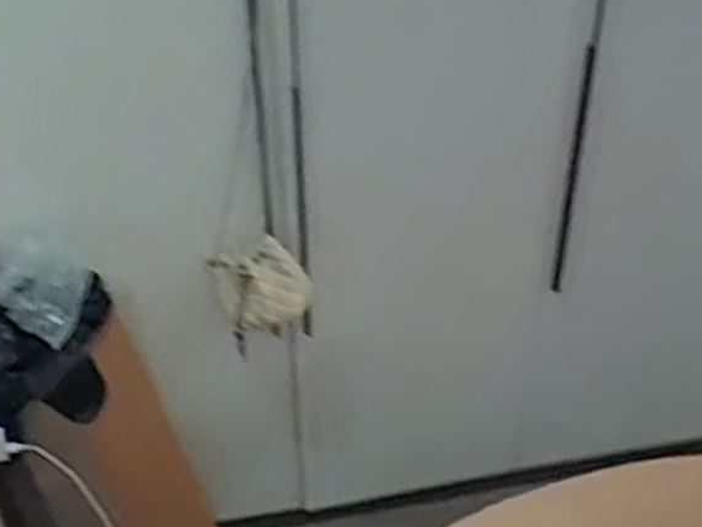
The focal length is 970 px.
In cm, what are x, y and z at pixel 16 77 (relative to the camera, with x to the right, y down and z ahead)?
(-49.7, -27.7, 140.4)

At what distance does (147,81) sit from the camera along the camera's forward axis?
54.13 inches

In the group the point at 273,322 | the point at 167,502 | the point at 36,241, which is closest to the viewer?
the point at 36,241

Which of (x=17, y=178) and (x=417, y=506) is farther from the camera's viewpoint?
(x=417, y=506)

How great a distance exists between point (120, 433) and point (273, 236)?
1.867 ft

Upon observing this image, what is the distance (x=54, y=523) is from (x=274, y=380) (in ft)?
1.869

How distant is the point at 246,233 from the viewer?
64.29 inches

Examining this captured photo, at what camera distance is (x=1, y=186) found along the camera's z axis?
1.519 meters

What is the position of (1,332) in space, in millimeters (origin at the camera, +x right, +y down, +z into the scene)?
(-537, 105, 1443)

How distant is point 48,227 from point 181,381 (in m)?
0.430

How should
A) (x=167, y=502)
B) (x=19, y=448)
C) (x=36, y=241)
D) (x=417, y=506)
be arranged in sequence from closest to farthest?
(x=19, y=448)
(x=36, y=241)
(x=167, y=502)
(x=417, y=506)

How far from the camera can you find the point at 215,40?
1.333 m

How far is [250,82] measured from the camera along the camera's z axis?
56.80 inches

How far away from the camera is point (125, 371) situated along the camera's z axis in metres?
1.775

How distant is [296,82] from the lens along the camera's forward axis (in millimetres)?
1476

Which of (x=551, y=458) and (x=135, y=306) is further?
(x=551, y=458)

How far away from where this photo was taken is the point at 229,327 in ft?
5.777

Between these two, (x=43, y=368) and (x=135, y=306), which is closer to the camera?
(x=43, y=368)

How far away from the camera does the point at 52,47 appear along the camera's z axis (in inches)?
53.18

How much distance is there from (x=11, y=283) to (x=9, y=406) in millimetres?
236

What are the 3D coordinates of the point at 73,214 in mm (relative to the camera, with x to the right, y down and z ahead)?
(-454, -81, 1550)

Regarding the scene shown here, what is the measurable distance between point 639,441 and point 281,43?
4.776 feet

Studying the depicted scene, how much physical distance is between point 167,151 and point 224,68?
0.613ft
